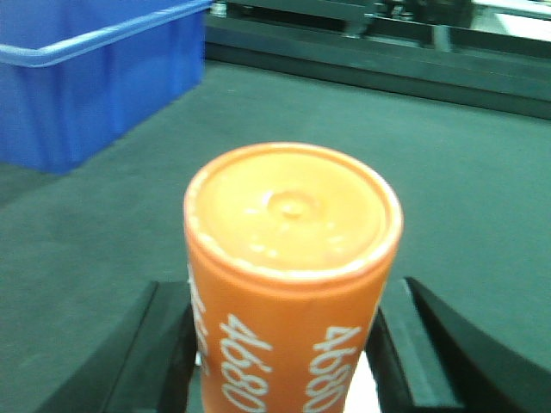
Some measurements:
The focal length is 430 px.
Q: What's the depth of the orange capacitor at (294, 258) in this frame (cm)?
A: 7.4
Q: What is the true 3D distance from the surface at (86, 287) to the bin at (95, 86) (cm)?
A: 30.1
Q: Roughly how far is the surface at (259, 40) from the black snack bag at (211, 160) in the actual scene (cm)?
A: No black snack bag in view
